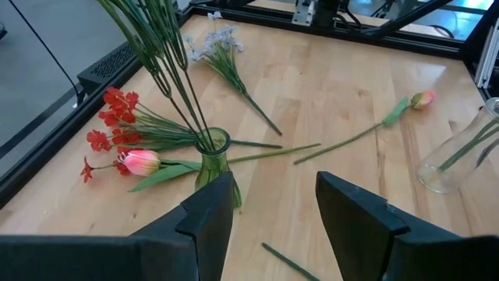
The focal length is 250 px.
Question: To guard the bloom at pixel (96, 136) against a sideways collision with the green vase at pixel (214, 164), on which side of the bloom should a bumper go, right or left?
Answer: Right.

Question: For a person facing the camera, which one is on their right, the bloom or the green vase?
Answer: The bloom.

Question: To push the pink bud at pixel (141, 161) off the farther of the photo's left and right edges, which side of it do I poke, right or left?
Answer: Left.

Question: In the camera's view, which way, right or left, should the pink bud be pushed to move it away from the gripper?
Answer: Left.

